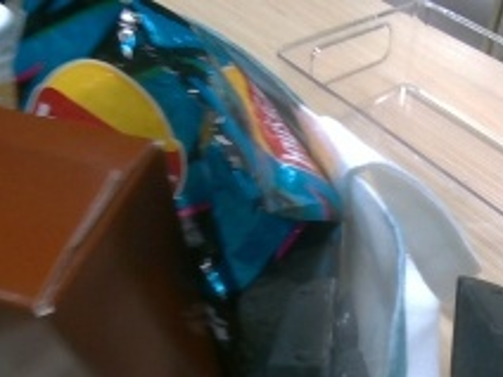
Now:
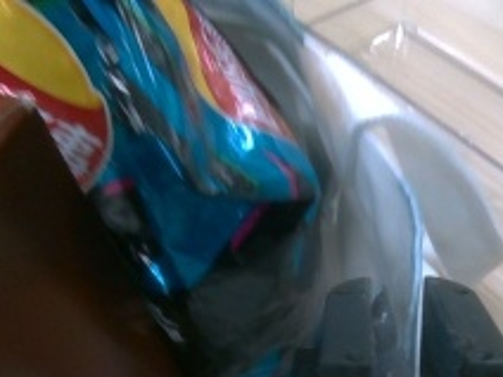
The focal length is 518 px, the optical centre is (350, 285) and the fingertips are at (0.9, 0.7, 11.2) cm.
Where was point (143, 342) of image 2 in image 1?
[194, 341]
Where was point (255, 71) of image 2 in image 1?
[292, 127]
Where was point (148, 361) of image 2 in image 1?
[188, 361]
